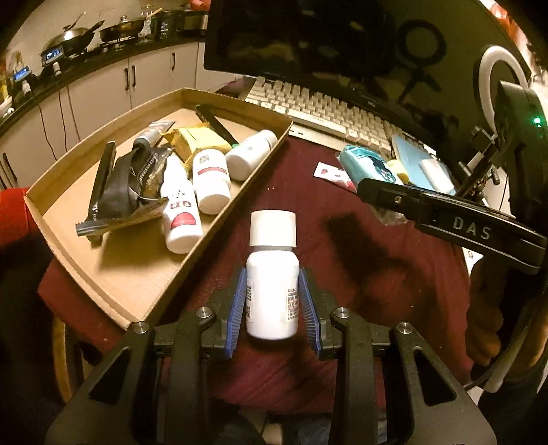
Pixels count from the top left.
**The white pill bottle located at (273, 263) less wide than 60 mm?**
Yes

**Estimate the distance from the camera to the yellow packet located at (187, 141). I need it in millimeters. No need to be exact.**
About 191 mm

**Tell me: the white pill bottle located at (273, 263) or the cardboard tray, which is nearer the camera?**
The white pill bottle

